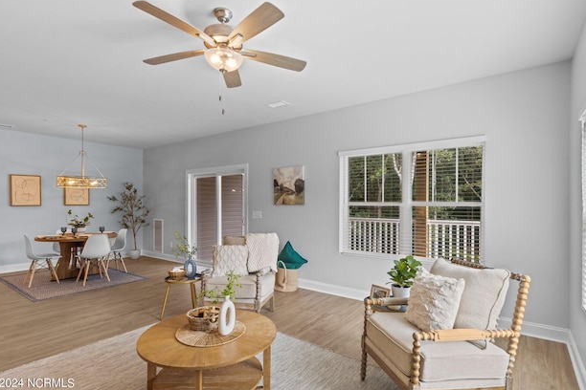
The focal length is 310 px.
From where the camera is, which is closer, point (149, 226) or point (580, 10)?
point (580, 10)

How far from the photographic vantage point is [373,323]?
7.31 feet

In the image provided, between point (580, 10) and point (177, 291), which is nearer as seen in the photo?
point (580, 10)

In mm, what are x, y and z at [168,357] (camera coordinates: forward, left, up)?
(1781, 714, -928)

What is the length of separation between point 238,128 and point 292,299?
3.19 meters

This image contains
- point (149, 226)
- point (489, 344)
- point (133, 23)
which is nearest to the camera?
point (489, 344)

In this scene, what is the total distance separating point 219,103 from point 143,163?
439cm

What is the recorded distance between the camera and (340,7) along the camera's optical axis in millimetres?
2194

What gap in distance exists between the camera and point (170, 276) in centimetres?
354

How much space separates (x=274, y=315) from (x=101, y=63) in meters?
3.24

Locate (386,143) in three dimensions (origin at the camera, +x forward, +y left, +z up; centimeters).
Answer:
(406, -122, 67)

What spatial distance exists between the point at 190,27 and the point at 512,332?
271 centimetres

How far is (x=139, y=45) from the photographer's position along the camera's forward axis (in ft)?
8.96

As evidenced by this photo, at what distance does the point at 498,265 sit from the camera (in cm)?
327

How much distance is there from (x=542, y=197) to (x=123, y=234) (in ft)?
21.7

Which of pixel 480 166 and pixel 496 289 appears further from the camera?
pixel 480 166

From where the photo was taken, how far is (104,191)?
7.13 meters

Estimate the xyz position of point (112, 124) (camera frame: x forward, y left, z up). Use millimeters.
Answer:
(5425, 3121, 1218)

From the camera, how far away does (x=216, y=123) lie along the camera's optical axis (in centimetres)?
541

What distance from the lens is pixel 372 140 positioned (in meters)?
4.18

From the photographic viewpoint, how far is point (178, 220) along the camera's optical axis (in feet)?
22.7

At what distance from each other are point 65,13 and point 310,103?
2.76 m

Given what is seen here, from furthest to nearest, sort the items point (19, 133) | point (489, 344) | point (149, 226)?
point (149, 226) > point (19, 133) > point (489, 344)
